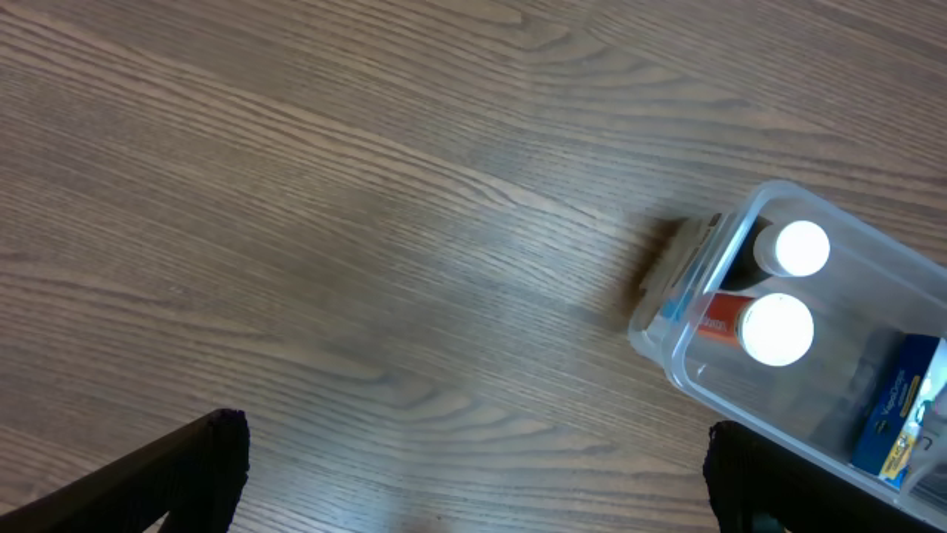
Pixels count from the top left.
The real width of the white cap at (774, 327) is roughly 3.4 cm.
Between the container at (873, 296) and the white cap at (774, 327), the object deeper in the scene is the container.
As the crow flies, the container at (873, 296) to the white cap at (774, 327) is 23.0 cm.
